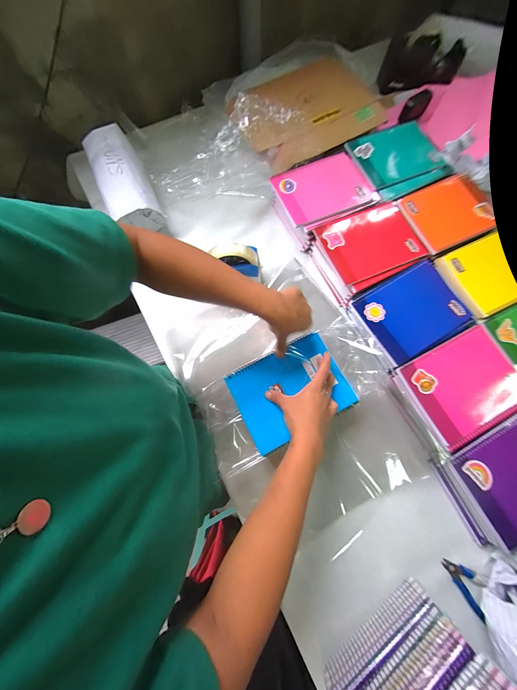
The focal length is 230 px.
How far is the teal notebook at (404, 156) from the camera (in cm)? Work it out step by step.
Opposite edges: (345, 145), (452, 171)
Actual size ~ 26.1 cm
Size in pixels = sqrt((452 - 345)**2 + (171 - 145)**2) = 110 px
Depth = focal length * actual size / size in pixels = 230 * 26.1 / 110 = 54.6 cm
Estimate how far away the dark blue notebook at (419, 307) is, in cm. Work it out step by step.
Opposite edges: (372, 335), (450, 289)
Actual size ~ 18.0 cm
Size in pixels = sqrt((450 - 372)**2 + (335 - 289)**2) = 91 px
Depth = focal length * actual size / size in pixels = 230 * 18.0 / 91 = 45.5 cm
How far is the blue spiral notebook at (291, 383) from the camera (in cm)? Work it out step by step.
Opposite edges: (242, 418), (337, 366)
Actual size ~ 19.6 cm
Size in pixels = sqrt((337 - 242)**2 + (418 - 366)**2) = 108 px
Depth = focal length * actual size / size in pixels = 230 * 19.6 / 108 = 41.7 cm
